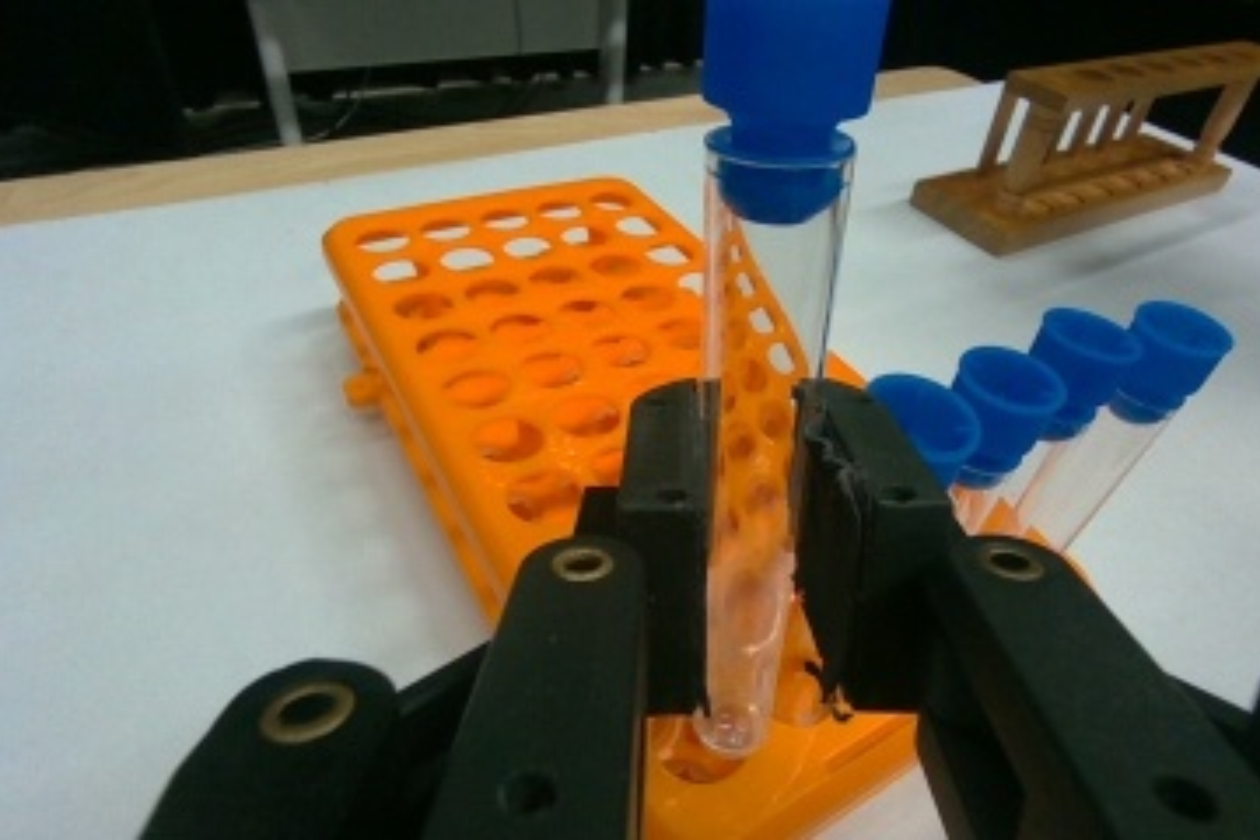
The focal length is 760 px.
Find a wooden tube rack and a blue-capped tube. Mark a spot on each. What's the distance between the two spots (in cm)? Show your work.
Wooden tube rack: at (1090, 173), depth ≈ 46.9 cm
Blue-capped tube: at (1188, 341), depth ≈ 13.1 cm
Gap across the image ≈ 21.9 cm
Depth gap = 46.9 - 13.1 = 33.8 cm
Total distance = √(gap across the image² + depth gap²) = √(21.9² + 33.8²) = 40.3 cm
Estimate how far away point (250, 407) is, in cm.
26.2
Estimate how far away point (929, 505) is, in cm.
7.3
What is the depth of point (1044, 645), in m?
0.06
